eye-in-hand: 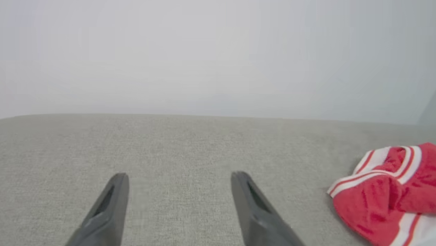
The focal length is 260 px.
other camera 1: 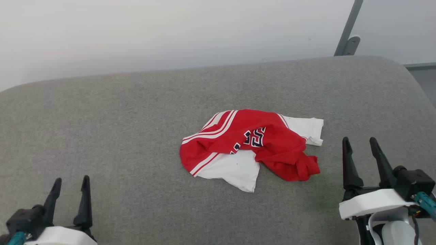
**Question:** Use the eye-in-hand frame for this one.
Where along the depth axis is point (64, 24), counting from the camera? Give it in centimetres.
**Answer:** 47.4 cm.

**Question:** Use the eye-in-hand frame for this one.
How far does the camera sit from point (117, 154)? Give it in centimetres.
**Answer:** 32.3 cm.

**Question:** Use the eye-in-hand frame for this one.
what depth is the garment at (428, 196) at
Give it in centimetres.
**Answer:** 27.0 cm.

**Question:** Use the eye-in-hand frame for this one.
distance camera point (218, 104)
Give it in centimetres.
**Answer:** 62.2 cm.

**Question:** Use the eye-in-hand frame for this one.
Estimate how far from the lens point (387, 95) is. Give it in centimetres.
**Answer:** 71.5 cm.

